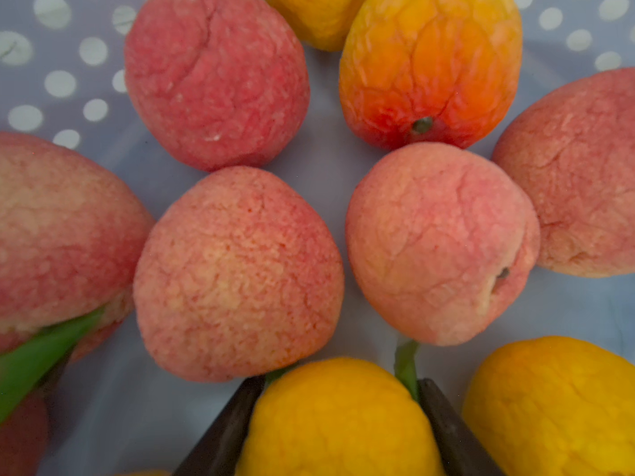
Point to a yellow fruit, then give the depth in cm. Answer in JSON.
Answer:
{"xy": [331, 435], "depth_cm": 6.7}

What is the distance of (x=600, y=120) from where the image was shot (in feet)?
0.25

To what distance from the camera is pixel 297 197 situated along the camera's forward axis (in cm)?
8.8

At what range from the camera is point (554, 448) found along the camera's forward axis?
69 millimetres

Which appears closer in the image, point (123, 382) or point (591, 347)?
point (591, 347)

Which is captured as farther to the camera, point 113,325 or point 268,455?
point 113,325

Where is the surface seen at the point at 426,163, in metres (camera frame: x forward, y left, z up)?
(0.077, -0.029, 0.019)

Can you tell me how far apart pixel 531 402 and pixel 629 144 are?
0.07 metres

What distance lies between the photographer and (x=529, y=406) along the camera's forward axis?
0.250ft

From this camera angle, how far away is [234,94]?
0.09 metres

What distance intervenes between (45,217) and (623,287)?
7.98 inches

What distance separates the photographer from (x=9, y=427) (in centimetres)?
10.1

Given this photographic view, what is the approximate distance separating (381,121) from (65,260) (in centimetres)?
9.2

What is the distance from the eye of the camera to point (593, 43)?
103 millimetres

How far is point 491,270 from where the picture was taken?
6.7 centimetres

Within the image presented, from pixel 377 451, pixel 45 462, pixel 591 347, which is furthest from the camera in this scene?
pixel 45 462

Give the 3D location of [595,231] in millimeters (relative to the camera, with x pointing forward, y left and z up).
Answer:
(80, -79, 2)
